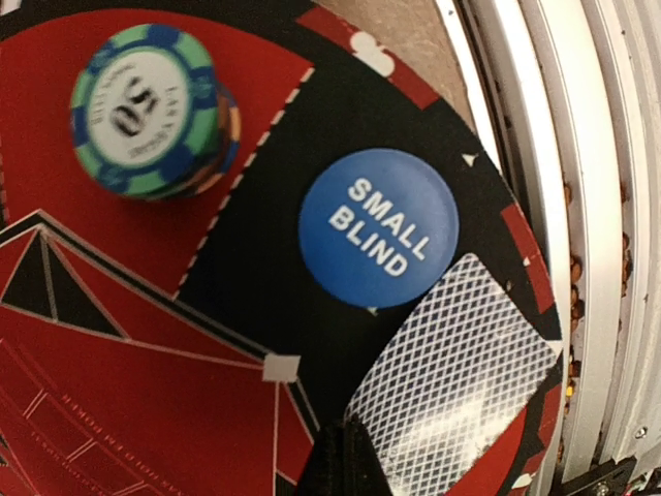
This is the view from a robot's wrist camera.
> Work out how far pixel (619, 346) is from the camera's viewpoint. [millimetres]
approximately 130 millimetres
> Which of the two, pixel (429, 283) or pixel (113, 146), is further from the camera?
pixel (429, 283)
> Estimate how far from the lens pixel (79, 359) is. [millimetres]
approximately 119 millimetres
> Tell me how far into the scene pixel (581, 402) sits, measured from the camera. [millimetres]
approximately 134 millimetres
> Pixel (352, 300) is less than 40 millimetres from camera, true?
no
